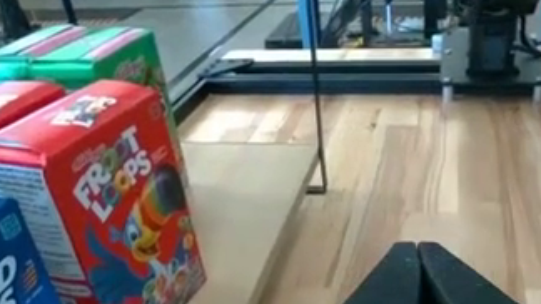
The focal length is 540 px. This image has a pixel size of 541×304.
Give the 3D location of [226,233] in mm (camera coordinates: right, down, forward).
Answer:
(-28, 55, 375)

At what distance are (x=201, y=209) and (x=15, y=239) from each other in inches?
8.34

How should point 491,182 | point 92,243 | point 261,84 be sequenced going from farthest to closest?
point 261,84 > point 491,182 > point 92,243

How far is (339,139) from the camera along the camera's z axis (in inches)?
22.70

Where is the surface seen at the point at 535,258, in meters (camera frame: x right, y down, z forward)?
(0.191, 0.077, 0.362)

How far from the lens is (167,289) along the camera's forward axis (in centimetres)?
30.0

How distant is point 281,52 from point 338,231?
46.3 cm

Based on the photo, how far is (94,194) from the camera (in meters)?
0.249

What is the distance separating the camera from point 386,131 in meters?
0.578

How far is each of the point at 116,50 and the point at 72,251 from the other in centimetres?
15.1

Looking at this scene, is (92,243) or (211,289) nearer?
(92,243)

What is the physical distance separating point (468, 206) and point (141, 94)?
0.282 meters

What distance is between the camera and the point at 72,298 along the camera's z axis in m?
0.259

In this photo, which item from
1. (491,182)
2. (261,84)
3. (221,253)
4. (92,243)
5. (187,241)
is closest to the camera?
(92,243)

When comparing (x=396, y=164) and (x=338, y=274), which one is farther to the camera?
(x=396, y=164)

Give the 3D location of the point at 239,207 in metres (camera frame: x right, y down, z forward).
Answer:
(-0.020, 0.040, 0.399)

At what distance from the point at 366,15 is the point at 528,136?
2.240 metres

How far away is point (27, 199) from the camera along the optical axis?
0.782 feet

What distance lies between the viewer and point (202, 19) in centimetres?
439.0

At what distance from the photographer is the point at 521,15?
23.42 inches

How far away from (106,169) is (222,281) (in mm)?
112

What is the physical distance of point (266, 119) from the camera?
2.122 feet

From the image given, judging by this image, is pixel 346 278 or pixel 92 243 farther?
pixel 346 278
